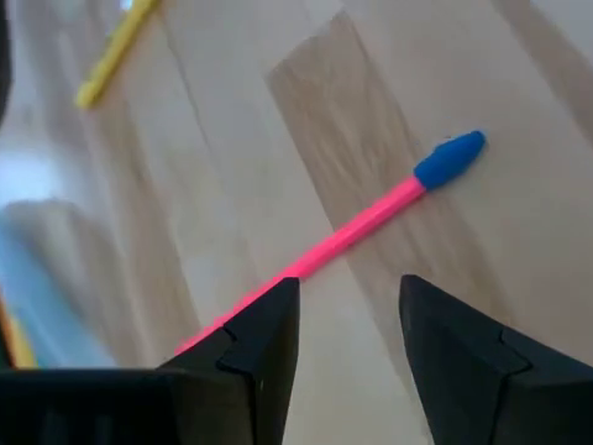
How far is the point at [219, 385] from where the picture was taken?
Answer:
0.046 metres.
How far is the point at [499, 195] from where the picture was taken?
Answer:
0.130 metres.
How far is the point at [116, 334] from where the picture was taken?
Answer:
0.235 metres.
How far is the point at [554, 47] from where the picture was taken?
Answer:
0.123 metres.
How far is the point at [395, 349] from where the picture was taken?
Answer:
0.146 metres.
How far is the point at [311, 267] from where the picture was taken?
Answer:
0.164 metres.
